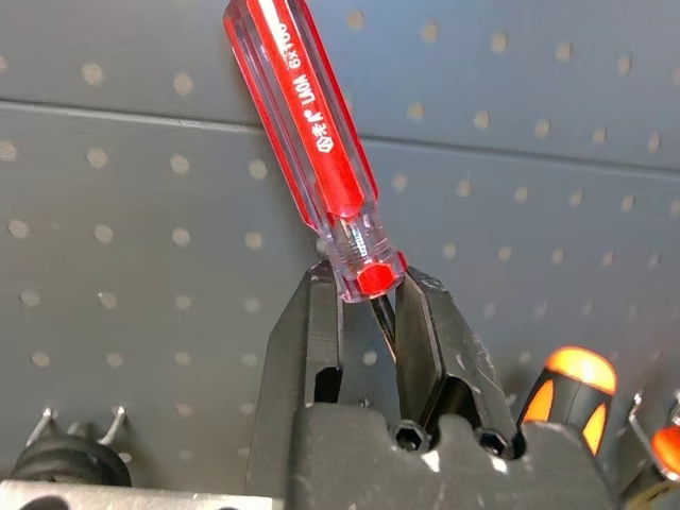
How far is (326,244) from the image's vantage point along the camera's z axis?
0.113 metres

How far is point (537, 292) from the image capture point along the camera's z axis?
176 millimetres

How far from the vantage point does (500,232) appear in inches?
6.41

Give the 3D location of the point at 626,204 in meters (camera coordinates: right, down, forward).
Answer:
(0.117, -0.022, 0.167)

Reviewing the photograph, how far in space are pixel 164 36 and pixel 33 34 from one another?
1.39 inches

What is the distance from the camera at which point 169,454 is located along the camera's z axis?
174 millimetres

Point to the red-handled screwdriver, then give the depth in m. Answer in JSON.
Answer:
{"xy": [303, 139], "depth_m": 0.103}

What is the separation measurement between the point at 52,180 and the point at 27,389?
0.081 metres

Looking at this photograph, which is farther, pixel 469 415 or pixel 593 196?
pixel 593 196

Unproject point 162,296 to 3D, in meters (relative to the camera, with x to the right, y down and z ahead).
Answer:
(-0.063, 0.014, 0.150)

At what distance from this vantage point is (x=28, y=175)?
12.9 cm

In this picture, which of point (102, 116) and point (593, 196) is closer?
point (102, 116)

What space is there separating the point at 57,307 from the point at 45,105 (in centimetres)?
6.7

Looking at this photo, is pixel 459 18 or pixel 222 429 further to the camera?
pixel 222 429

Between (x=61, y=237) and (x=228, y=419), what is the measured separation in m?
0.094

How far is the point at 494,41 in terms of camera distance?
138 mm

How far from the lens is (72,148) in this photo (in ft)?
0.422

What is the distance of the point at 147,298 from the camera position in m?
0.149
